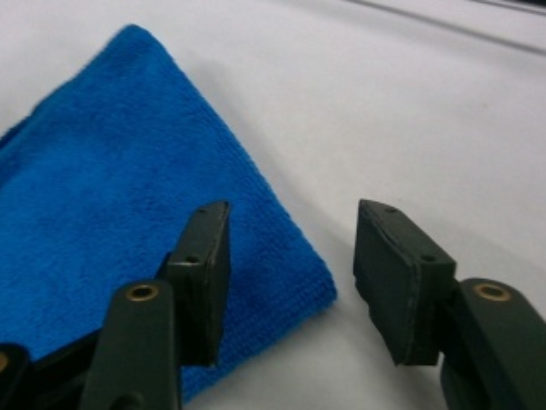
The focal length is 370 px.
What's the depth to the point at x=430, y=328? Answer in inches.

~2.9in

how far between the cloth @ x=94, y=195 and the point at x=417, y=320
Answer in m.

~0.136m

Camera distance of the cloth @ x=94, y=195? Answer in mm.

~155mm

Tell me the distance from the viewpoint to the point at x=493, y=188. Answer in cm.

~12.5cm

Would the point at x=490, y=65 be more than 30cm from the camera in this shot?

no

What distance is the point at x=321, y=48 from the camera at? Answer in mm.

~183mm

